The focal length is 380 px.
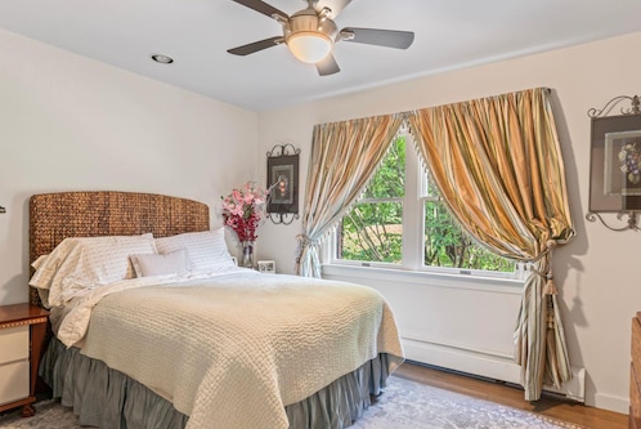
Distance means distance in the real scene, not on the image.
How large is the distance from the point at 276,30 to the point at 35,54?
72.7 inches

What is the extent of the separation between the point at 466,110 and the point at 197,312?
8.24 feet

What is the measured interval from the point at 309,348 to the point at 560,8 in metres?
2.43

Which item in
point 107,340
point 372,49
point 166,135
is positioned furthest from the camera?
point 166,135

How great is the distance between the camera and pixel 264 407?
1616 millimetres

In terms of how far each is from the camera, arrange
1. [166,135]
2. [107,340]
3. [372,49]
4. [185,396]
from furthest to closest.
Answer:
1. [166,135]
2. [372,49]
3. [107,340]
4. [185,396]

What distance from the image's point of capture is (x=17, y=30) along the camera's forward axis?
2831 mm

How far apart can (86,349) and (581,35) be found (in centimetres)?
377

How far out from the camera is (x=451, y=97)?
3.18 metres

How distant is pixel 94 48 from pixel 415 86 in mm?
2608

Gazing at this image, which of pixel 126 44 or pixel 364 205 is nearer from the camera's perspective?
pixel 126 44

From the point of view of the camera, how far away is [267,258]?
177 inches

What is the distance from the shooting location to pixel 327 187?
387cm

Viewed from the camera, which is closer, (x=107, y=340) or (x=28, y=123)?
(x=107, y=340)

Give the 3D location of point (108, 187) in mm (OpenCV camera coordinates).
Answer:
(-1814, -230, 3397)

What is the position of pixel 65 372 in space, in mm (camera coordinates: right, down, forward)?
(-1707, 1067, 2639)

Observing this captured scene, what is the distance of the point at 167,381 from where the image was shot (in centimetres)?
188

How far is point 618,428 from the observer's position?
7.26 ft

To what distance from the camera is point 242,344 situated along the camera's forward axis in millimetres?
1684

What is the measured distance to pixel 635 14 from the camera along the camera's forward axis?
7.18 ft

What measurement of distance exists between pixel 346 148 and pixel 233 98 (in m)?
1.38

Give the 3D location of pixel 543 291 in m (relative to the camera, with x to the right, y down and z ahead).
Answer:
(1.58, 0.54, 2.54)

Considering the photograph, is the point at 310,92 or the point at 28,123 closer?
the point at 28,123
